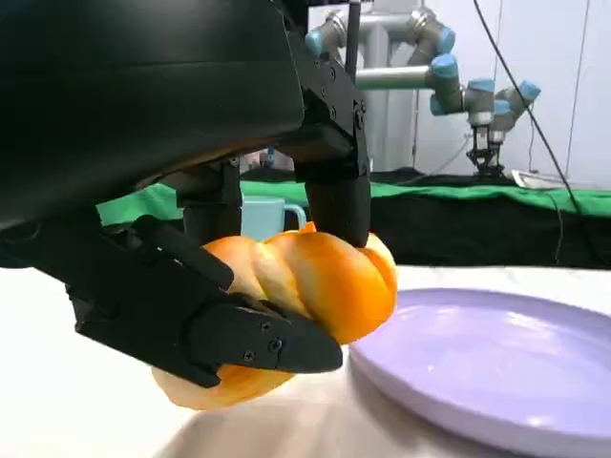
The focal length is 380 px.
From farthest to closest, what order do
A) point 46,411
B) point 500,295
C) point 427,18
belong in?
point 427,18 > point 500,295 > point 46,411

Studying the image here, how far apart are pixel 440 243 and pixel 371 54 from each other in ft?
3.90

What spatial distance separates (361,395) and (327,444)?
0.04 metres

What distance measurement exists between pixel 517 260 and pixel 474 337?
0.56 m

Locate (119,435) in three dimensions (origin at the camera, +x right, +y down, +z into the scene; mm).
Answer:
(-91, 99, 178)

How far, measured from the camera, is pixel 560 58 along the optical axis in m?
1.86

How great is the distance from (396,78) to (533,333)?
1144 millimetres

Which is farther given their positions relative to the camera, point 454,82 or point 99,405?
point 454,82

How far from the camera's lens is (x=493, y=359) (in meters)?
0.25

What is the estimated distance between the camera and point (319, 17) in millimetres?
2278

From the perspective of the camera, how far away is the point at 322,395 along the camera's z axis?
8.44 inches

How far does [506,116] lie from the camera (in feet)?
4.18

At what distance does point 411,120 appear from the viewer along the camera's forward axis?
207.6 cm

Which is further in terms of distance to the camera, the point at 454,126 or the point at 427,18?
the point at 454,126

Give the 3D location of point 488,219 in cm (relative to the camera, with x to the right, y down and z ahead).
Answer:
(36.4, -2.2, 76.8)

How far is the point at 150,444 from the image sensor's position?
0.17m

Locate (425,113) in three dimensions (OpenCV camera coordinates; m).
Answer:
(0.632, -0.651, 2.070)

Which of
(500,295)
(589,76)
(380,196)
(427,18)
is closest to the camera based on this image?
(500,295)

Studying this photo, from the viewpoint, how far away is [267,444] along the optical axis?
0.572 ft

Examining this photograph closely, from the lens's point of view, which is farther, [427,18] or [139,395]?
[427,18]

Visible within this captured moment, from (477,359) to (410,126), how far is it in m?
1.99

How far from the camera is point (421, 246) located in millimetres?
794

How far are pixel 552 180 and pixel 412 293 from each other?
38.29 inches
